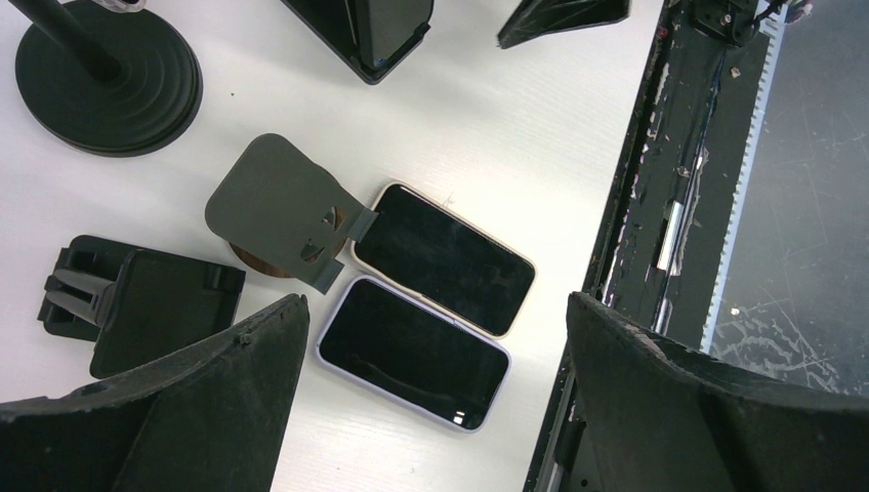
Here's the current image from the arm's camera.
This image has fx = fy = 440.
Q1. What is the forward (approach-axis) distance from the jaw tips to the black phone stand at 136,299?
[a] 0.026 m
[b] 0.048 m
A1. b

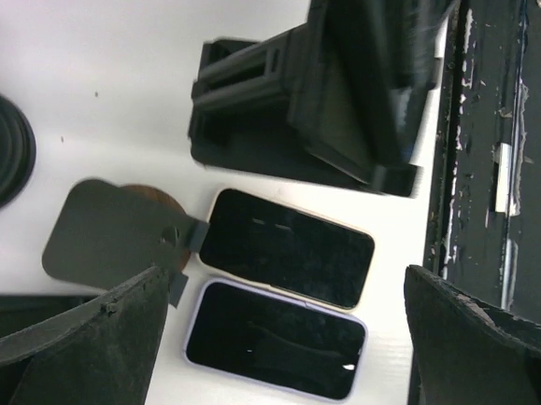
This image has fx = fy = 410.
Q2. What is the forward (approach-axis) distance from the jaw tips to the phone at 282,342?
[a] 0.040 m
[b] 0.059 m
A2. b

